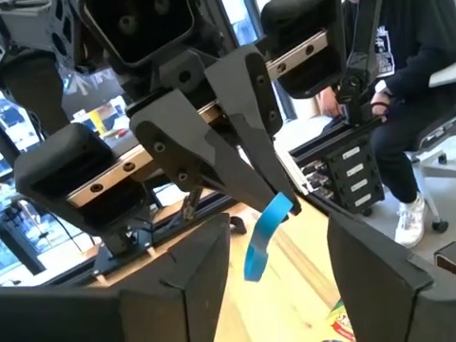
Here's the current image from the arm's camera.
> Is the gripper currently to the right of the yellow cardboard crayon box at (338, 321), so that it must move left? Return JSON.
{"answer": false}
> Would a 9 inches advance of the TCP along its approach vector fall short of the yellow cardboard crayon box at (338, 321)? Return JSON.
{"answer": false}
